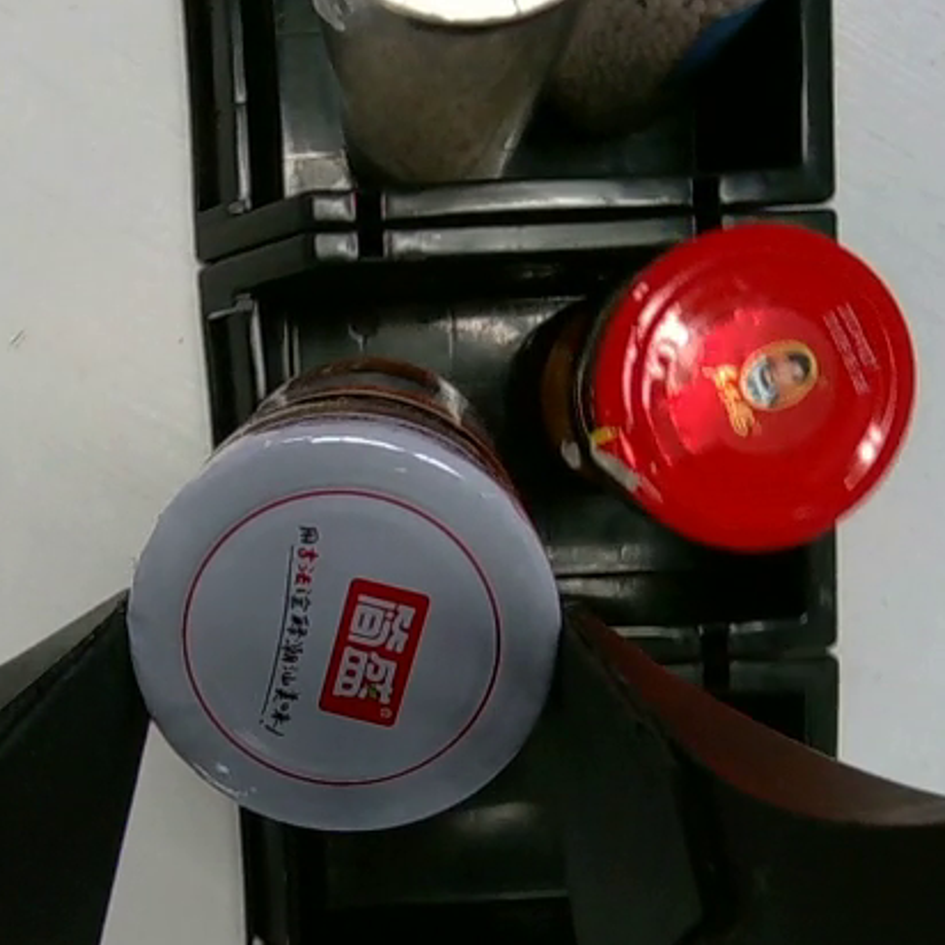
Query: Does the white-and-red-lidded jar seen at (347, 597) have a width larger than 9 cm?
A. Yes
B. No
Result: B
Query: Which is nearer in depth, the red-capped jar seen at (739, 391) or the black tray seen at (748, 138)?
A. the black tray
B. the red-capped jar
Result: B
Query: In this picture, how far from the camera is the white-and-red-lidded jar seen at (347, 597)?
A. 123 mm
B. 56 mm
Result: A
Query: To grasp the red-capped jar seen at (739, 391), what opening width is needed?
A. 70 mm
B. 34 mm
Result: A
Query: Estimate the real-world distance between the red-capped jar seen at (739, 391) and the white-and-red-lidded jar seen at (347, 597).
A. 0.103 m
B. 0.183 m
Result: A
